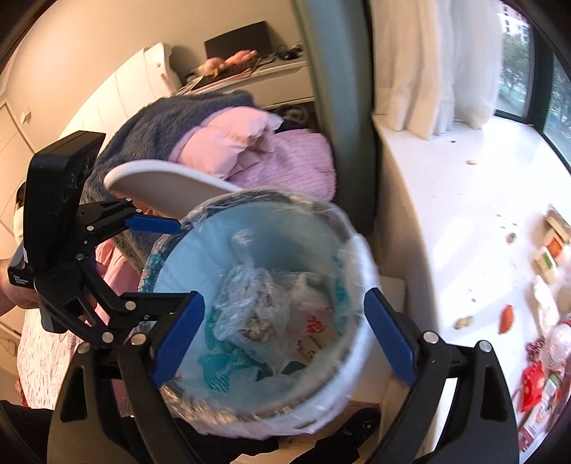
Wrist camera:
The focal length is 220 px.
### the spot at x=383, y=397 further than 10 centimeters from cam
yes

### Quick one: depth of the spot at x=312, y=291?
29.1 centimeters

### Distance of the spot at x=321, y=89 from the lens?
42.3 centimeters

